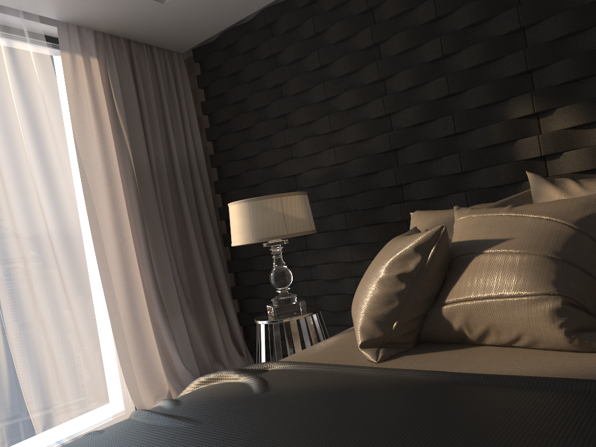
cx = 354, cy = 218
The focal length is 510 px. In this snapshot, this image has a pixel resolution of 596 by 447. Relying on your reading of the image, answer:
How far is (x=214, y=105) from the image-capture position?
3.77 meters

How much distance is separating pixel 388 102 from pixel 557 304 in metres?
1.76

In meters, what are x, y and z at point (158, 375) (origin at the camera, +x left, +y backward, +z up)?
(1.23, -3.21, -0.99)

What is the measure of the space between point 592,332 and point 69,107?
120 inches

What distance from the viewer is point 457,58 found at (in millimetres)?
2579

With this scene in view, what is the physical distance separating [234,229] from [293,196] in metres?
0.35

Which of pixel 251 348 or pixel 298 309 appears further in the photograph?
pixel 251 348

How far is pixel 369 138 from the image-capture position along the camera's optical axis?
295 cm

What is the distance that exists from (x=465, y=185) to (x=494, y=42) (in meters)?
0.70

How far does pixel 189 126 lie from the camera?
150 inches

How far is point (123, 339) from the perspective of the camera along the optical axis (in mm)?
3144

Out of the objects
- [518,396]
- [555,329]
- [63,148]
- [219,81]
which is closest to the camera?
[518,396]

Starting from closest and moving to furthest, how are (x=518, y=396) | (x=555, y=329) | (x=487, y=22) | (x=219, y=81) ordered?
1. (x=518, y=396)
2. (x=555, y=329)
3. (x=487, y=22)
4. (x=219, y=81)

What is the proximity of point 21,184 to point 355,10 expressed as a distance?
2.07 meters

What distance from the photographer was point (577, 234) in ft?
4.69

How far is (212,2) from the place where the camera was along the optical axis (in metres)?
3.14

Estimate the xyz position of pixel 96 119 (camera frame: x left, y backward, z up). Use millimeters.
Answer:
(1611, -3199, 621)

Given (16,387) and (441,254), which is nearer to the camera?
(441,254)

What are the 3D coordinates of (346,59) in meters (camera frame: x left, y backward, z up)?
(0.05, -2.96, 0.92)

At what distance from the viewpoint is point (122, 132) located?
3.28 m

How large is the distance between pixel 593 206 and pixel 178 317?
9.03 ft

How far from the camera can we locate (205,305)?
3.56 meters
